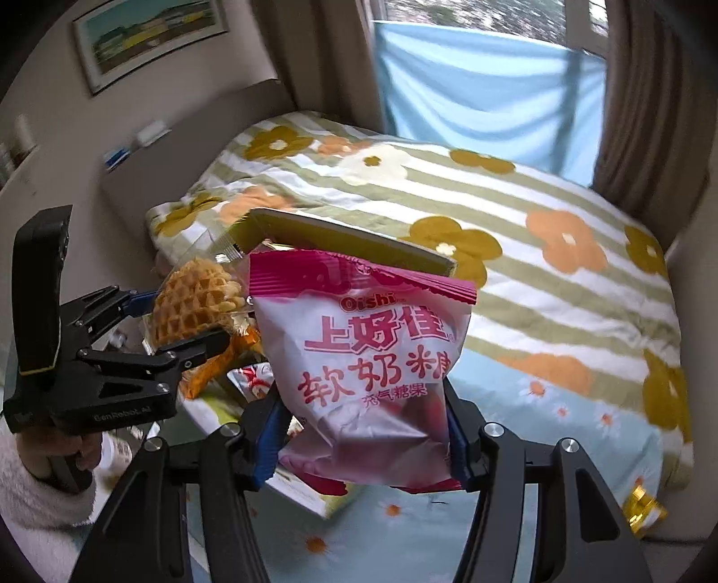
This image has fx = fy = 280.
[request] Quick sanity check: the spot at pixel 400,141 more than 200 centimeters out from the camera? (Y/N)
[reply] N.
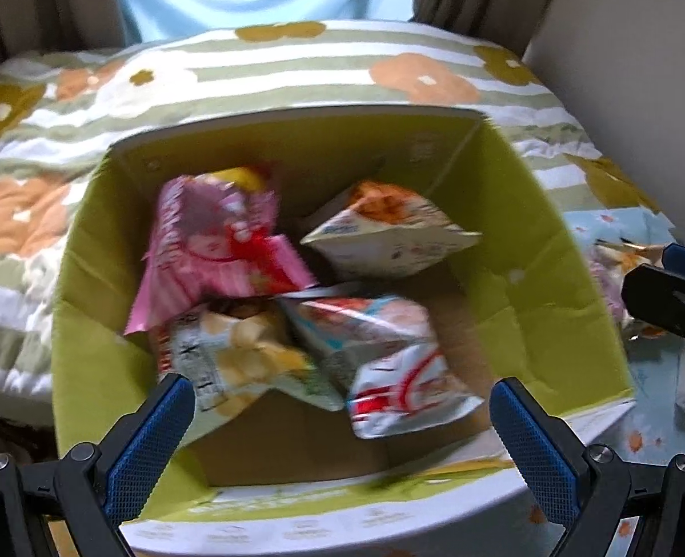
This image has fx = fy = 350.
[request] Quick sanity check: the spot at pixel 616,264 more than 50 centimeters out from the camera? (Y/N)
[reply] N.
